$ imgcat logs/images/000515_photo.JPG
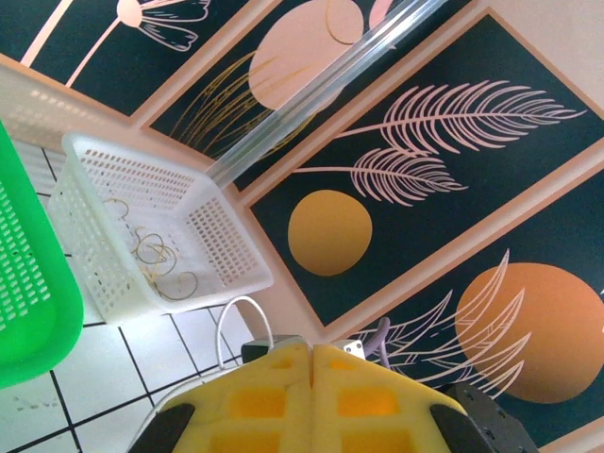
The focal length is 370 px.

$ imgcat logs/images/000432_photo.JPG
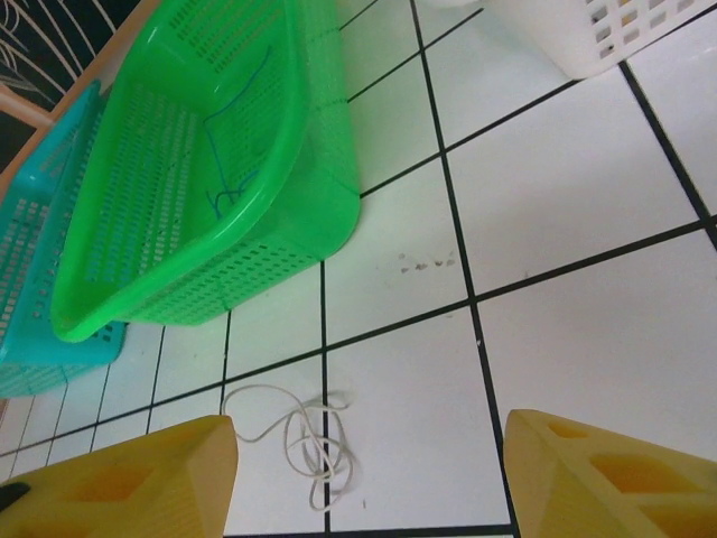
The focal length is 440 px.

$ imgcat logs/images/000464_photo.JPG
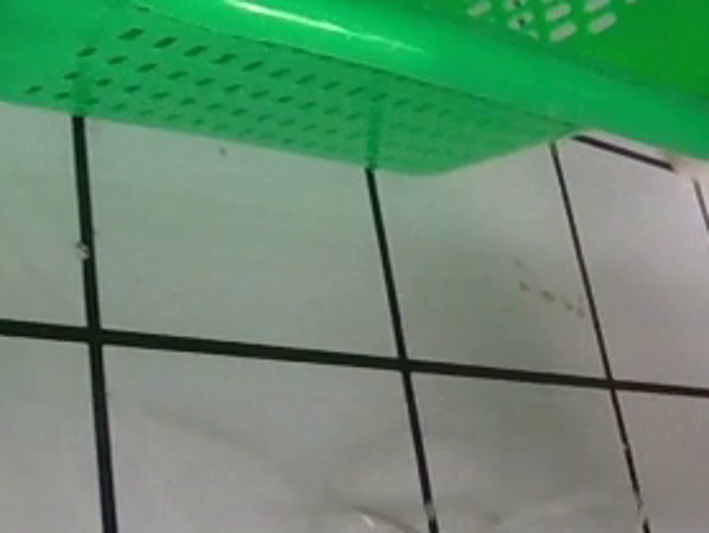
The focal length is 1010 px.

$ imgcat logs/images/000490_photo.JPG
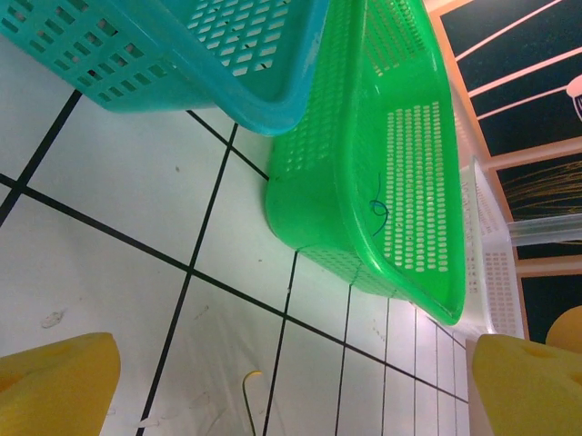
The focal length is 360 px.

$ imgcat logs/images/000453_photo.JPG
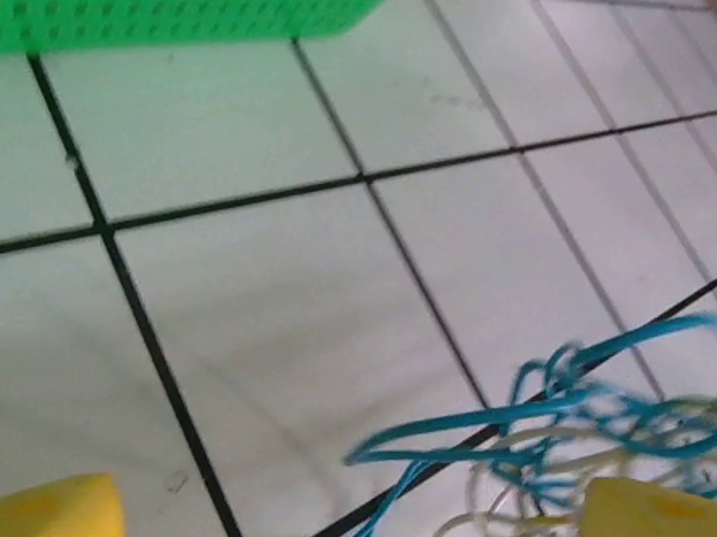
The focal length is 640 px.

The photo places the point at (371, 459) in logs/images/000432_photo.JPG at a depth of 22.5cm.
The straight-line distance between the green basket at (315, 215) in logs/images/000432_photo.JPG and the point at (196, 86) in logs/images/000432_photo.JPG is 34.5cm.
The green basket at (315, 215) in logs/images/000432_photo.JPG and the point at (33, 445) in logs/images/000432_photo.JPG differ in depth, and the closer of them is the green basket at (315, 215) in logs/images/000432_photo.JPG.
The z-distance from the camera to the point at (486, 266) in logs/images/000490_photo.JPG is 74.6cm.
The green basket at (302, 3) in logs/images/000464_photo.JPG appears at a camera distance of 16.2cm.
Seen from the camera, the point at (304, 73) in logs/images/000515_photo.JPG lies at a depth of 74.6cm.
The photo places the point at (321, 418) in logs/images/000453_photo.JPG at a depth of 18.4cm.
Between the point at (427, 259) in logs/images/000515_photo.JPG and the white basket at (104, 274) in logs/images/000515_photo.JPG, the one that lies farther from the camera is the point at (427, 259) in logs/images/000515_photo.JPG.
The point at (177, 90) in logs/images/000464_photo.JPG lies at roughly 22.4cm from the camera.
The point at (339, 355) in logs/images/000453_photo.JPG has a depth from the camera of 19.7cm.
